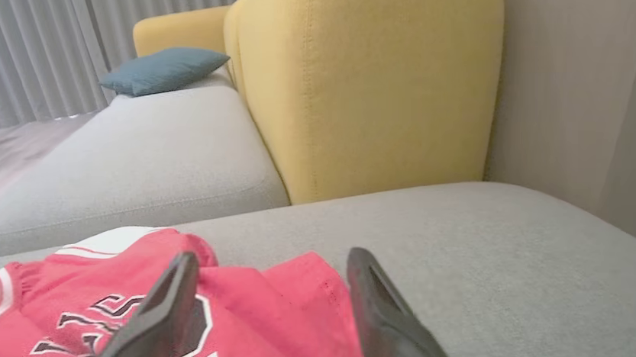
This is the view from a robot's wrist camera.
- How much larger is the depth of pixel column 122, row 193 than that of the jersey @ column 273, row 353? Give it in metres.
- approximately 0.407 metres
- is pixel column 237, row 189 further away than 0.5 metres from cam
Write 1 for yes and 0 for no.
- 1
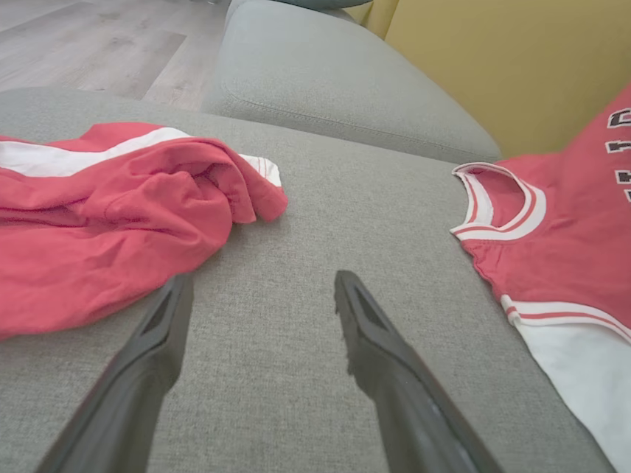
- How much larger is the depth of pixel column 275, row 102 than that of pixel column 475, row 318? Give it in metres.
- approximately 0.341 metres
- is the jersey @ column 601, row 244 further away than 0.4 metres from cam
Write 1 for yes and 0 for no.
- 0
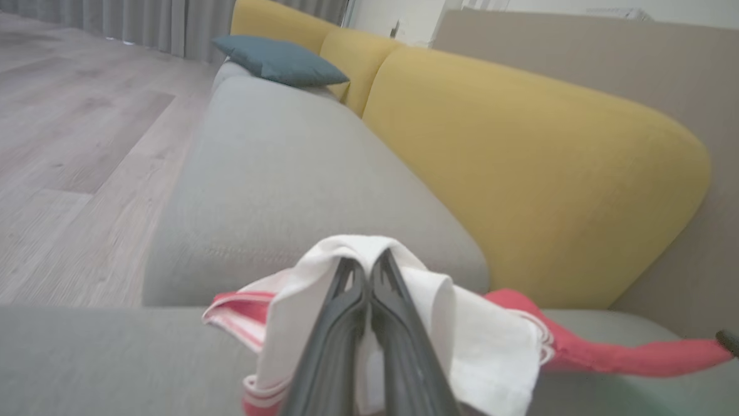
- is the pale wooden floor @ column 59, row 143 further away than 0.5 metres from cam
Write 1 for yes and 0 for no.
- 1
